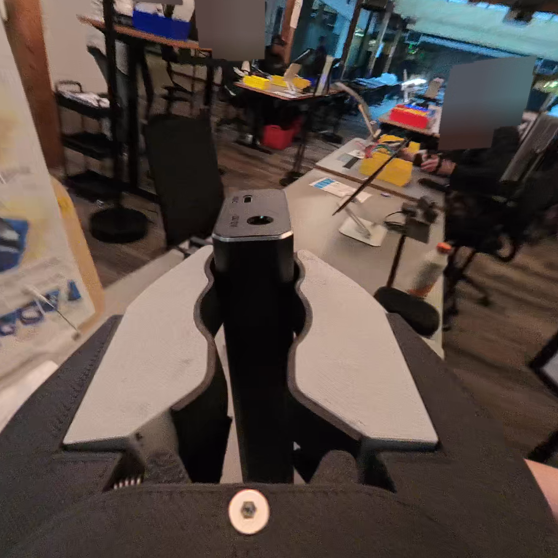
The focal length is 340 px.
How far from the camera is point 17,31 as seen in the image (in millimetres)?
2178

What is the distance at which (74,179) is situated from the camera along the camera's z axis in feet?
8.10

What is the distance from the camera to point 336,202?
1646 mm

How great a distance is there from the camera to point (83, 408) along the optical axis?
6.7 centimetres

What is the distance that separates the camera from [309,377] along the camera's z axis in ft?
0.25

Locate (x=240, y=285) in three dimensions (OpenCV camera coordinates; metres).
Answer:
(-0.012, 0.002, 0.104)

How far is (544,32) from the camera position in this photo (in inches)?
204.70

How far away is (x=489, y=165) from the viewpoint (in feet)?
6.07

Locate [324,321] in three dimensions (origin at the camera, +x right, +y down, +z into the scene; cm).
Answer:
(1.2, 1.1, 9.2)

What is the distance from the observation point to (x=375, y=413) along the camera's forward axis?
6.9 cm

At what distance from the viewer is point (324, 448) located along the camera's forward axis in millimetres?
71

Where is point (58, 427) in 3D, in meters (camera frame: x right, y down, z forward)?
(-0.043, 0.029, 0.063)
